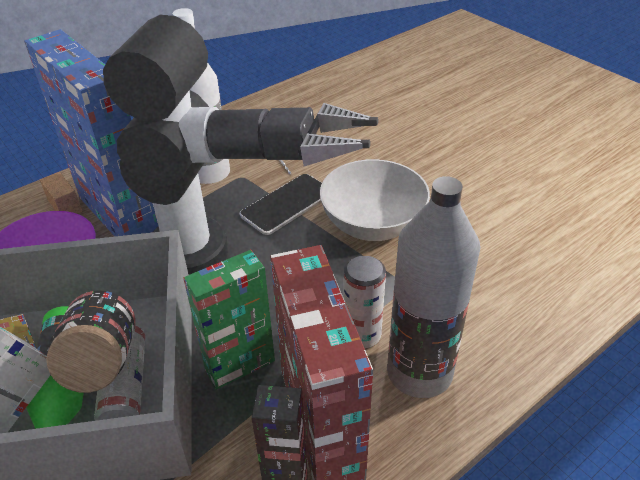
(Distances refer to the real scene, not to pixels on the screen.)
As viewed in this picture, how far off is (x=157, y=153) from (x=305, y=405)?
369 mm

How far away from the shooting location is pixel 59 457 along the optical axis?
685mm

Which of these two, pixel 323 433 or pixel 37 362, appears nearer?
pixel 323 433

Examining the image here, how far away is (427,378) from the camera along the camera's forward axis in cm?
79.2

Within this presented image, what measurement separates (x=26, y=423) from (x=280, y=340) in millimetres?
337

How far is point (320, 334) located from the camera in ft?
2.039

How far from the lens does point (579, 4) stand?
358.5cm

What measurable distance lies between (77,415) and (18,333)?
0.483 ft

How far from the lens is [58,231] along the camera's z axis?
105.9 centimetres

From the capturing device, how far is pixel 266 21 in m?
3.390

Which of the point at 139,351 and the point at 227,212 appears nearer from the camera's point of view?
the point at 139,351

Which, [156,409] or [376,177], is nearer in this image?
[156,409]

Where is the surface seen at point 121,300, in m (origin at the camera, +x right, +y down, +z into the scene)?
(-0.244, 0.074, 0.789)

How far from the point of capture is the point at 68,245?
2.844 ft

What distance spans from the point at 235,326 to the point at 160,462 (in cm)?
17.4

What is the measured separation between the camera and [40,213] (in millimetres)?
1068

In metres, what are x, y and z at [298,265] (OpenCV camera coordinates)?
(-0.023, 0.027, 0.691)
